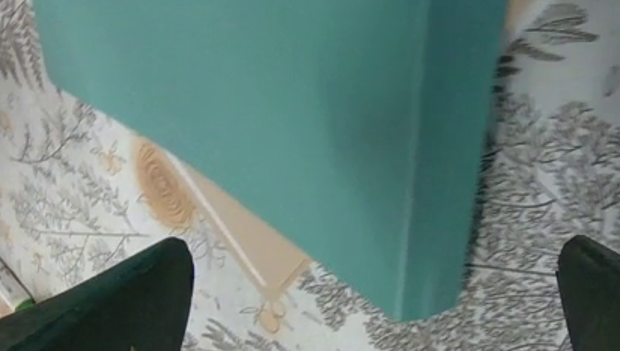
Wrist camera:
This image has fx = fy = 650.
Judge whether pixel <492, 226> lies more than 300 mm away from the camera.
Nope.
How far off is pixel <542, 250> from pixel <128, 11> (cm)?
18.1 cm.
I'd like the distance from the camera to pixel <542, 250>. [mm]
176 mm.
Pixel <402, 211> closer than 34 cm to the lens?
Yep.
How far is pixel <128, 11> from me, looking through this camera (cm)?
26.2 cm.
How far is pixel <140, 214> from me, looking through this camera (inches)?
12.8 in.
